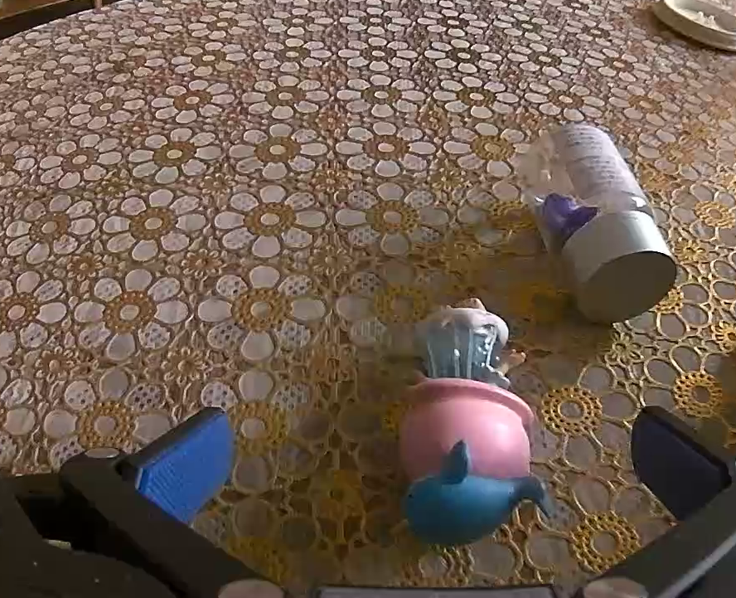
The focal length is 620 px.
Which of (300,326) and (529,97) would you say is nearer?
(300,326)

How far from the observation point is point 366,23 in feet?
1.179

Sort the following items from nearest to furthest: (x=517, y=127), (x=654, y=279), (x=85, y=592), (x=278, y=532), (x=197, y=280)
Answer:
(x=85, y=592) → (x=278, y=532) → (x=654, y=279) → (x=197, y=280) → (x=517, y=127)

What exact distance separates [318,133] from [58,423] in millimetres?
172

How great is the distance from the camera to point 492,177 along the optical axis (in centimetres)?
26.3

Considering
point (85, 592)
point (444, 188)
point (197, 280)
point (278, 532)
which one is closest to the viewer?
point (85, 592)

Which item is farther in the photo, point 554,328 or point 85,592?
point 554,328

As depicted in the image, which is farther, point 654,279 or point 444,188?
point 444,188

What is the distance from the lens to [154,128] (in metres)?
0.284

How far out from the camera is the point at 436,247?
9.22 inches

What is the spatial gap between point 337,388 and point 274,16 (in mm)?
273

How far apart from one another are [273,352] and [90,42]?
0.908ft

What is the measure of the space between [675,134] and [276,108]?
0.208 m

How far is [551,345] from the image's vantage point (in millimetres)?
205

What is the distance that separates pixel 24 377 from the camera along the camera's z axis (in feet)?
0.630

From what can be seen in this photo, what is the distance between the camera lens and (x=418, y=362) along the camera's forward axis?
20.1 cm

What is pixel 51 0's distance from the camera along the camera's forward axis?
48.90 inches

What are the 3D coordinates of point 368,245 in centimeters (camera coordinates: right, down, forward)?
(0.0, -2.0, 23.5)

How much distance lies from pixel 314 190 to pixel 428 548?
0.499 ft

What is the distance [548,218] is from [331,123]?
12.3cm

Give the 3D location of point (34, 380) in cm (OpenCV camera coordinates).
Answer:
(-11.6, 2.9, 19.2)

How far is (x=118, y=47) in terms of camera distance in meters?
0.342

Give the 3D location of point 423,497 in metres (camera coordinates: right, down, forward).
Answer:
(0.012, 0.048, 0.144)
